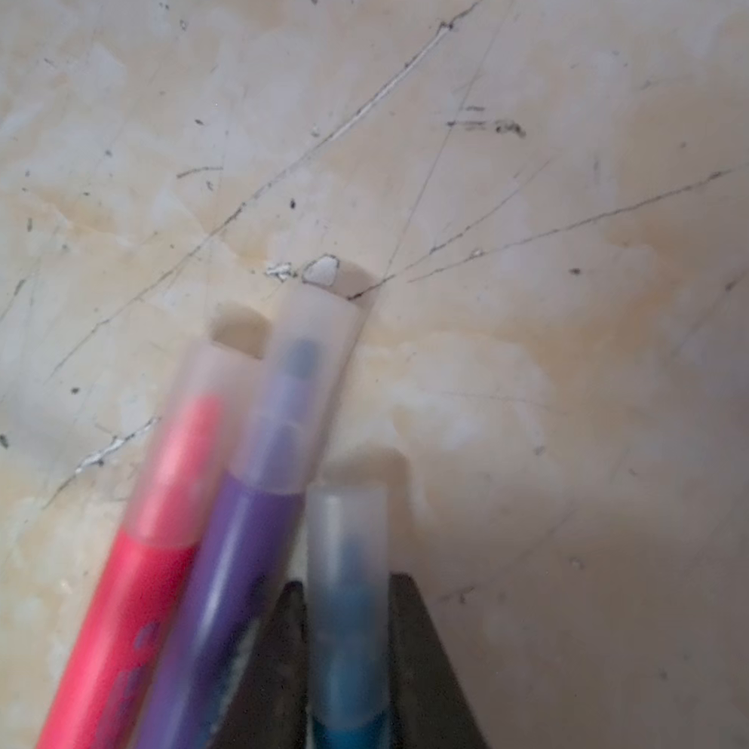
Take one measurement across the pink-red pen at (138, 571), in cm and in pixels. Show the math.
True size: about 1.6 cm
Edges: (107, 559), (182, 588)
Size in pixels = sqrt((182 - 107)^2 + (588 - 559)^2) = 80 px
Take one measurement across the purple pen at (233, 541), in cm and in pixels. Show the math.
True size: about 1.5 cm
Edges: (205, 532), (283, 558)
Size in pixels = sqrt((283 - 205)^2 + (558 - 532)^2) = 82 px
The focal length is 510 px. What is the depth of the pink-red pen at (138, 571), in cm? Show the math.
Distance from the camera = focal length * true size / size in pixels = 510 * 1.6 / 80 = 10.2 cm
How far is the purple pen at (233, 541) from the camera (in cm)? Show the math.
Distance from the camera = focal length * true size / size in pixels = 510 * 1.5 / 82 = 9.3 cm
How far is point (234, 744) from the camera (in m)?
0.061
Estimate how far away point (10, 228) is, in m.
0.117
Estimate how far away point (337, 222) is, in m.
0.108
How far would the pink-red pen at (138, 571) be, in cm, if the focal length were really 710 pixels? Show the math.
Distance from the camera = focal length * true size / size in pixels = 710 * 1.6 / 80 = 14.2 cm
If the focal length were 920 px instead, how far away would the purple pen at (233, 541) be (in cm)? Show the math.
Distance from the camera = focal length * true size / size in pixels = 920 * 1.5 / 82 = 16.8 cm
